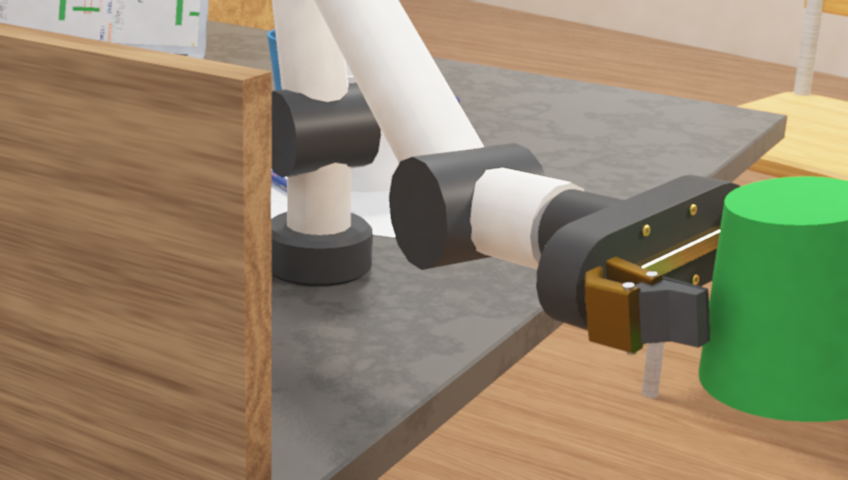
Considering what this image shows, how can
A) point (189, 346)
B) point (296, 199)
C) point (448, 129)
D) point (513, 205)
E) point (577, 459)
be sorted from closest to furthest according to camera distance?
point (189, 346) → point (513, 205) → point (448, 129) → point (296, 199) → point (577, 459)

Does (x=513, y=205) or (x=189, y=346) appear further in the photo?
(x=513, y=205)

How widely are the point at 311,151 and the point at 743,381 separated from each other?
428mm

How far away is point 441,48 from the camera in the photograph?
4677mm

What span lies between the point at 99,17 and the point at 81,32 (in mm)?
29

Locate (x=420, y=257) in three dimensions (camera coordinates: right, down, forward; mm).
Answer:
(-2, 9, 683)

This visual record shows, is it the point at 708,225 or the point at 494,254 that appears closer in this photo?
the point at 708,225

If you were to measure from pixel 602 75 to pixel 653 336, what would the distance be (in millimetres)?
3921

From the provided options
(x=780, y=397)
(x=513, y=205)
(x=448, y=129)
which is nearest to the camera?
(x=780, y=397)

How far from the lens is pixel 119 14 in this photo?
1.556 meters

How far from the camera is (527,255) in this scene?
2.092 ft

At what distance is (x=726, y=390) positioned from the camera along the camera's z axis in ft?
1.756

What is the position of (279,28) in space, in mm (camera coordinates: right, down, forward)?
(-101, -148, 889)

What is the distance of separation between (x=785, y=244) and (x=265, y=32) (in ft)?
4.367

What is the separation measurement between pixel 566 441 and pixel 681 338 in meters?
1.474

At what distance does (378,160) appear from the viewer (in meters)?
1.108

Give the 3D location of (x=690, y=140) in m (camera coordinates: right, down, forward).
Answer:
(0.277, -0.104, 1.325)

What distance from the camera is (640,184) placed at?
46.28 inches

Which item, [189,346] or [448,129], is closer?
[189,346]

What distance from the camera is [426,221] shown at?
672 mm

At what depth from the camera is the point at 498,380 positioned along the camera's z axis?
7.091ft

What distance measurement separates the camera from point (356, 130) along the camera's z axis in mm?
893

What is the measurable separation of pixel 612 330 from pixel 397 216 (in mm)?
196
